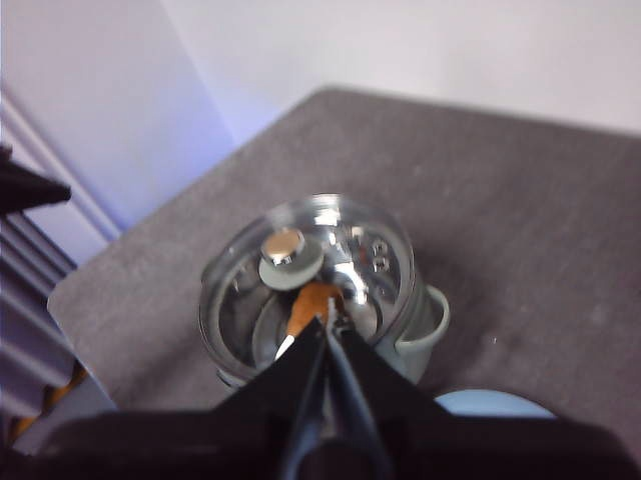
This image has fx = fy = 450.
Looking at the image, how far left or right of the fingertips is the steamer located at (321, 290)?
Answer: 8 mm left
How far must I push the gripper forward so the fingertips line up with the steamer located at (321, 290)?
Answer: 340 mm
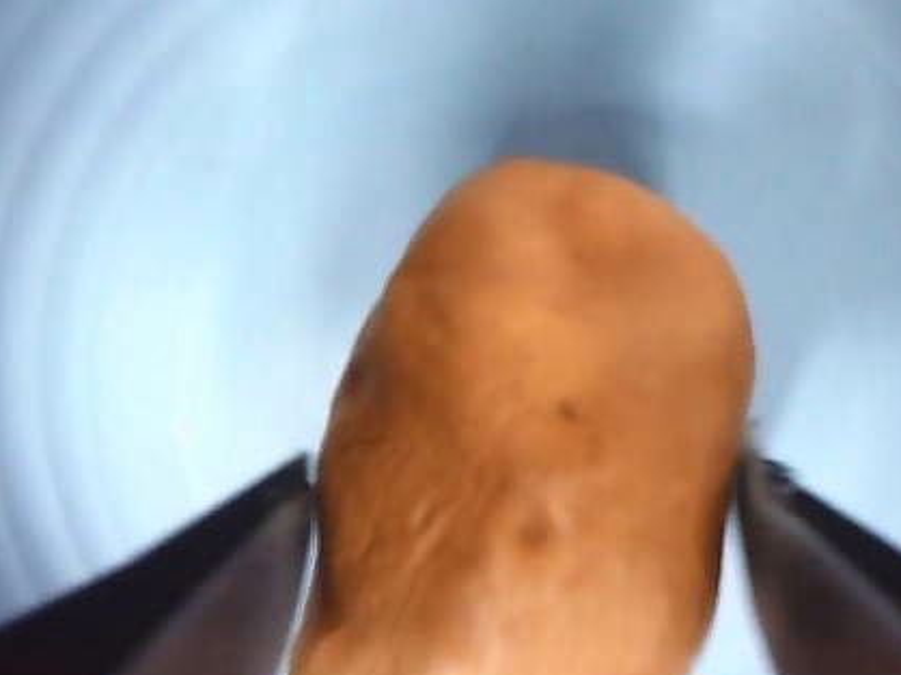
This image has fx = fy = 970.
Looking at the image, how far left or right of the fingertips is the light-blue plate located at (102, 205)?
Answer: 67 mm left
How far must I push the gripper forward so the fingertips line up with the light-blue plate located at (102, 205)?
Answer: 32 mm
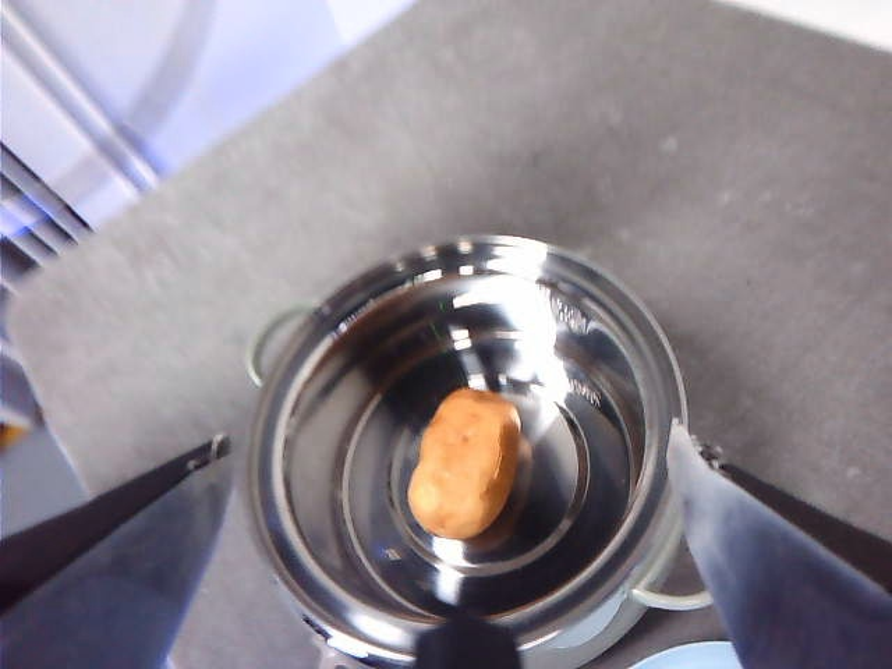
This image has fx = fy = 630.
Looking at the image, how far left or right of the fingertips is the potato?
Answer: 6 mm right
How far must I push the gripper forward so the fingertips line up with the potato?
Answer: 188 mm
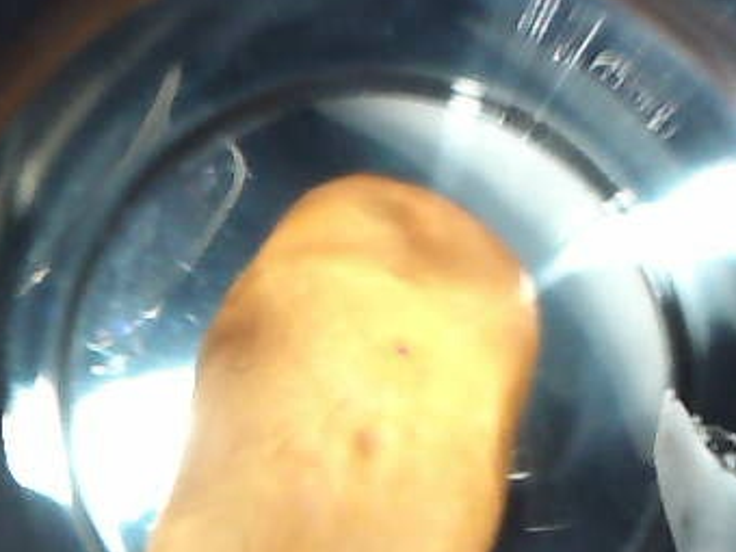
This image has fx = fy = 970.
Looking at the image, how far left or right of the fingertips is the potato located at (343, 444)?
Answer: 2 mm right
How far must I push the gripper forward so the fingertips line up with the potato located at (343, 444)?
Answer: 12 mm
